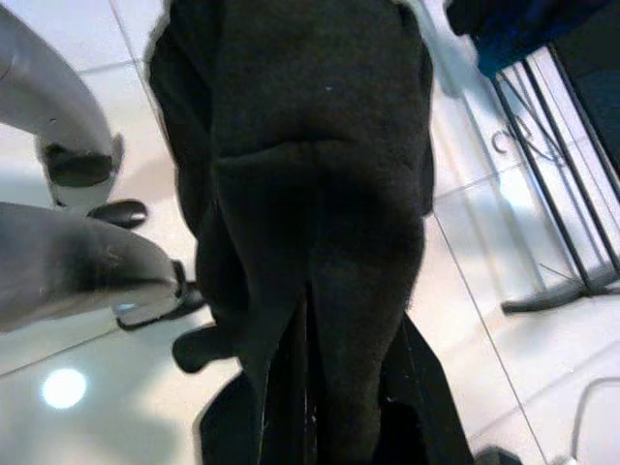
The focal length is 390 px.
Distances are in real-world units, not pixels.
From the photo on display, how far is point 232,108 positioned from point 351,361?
0.195 feet

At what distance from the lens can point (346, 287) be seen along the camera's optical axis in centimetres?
6.5

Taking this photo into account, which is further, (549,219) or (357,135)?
(549,219)

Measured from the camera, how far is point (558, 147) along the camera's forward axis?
94.8 centimetres

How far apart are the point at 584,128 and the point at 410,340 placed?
3.724ft

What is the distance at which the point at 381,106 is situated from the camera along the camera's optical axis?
7.6cm

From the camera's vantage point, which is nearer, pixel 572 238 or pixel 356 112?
pixel 356 112

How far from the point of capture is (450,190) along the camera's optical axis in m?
0.909

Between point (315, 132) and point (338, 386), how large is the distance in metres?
0.046

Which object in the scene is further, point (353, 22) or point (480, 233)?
point (480, 233)

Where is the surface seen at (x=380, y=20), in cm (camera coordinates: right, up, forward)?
(1.4, 4.1, 7.8)

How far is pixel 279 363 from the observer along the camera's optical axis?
0.065 metres

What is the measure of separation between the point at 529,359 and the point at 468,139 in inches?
20.44

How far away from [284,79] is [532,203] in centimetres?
99.2

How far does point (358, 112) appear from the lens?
0.250 ft

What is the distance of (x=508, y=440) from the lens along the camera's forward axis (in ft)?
2.699

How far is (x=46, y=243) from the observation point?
265mm

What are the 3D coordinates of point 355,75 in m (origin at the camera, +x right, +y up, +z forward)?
(0.009, 0.030, 0.079)

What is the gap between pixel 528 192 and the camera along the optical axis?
927 millimetres

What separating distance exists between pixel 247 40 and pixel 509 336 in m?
0.937

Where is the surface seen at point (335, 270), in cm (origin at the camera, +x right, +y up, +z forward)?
(0.4, -0.8, 6.7)
